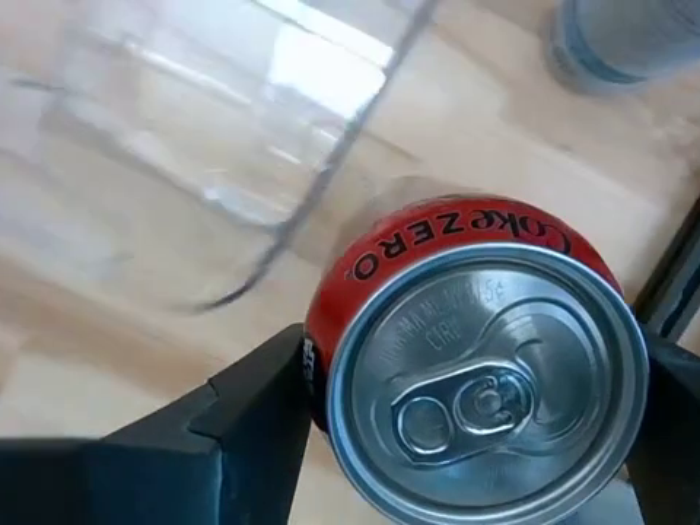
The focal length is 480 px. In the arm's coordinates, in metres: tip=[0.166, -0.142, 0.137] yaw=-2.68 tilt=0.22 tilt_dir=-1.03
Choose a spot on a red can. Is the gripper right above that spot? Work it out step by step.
Red can: at (486, 371)
Spot straight below the gripper: (444, 344)
Gap right in the image ≈ 0.005 m
Gap up in the image ≈ 0.004 m
Image right, in the arm's axes = (cos(yaw), sin(yaw)) = (cos(-2.68), sin(-2.68)) = (-0.895, -0.445)
Image up, in the arm's axes = (-sin(yaw), cos(yaw)) = (0.445, -0.895)
Move = gap right × image right + gap up × image up = 0.005 × (-0.895, -0.445) + 0.004 × (0.445, -0.895) = (-0.003, -0.006) m
New position = tip + move = (0.166, -0.142) + (-0.003, -0.006) = (0.163, -0.148) m
Length of the move = √((-0.003)² + (-0.006)²) = 0.007 m
Lined up (within 0.02 m)? 0.007 < 0.02, so yes
